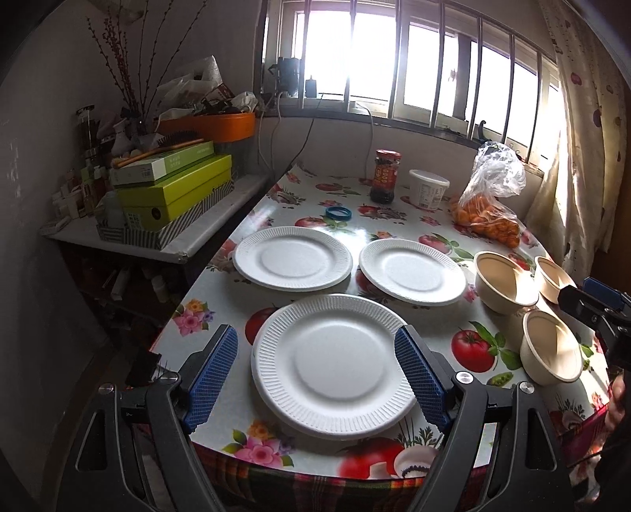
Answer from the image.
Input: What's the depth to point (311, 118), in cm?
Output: 65.2 centimeters
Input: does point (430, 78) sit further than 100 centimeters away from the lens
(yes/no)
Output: No
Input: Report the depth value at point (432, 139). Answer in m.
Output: 0.624 meters
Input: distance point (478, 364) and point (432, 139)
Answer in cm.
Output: 67.6 centimeters
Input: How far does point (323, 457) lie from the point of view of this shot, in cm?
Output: 15.2 centimeters
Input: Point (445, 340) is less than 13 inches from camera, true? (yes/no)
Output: Yes
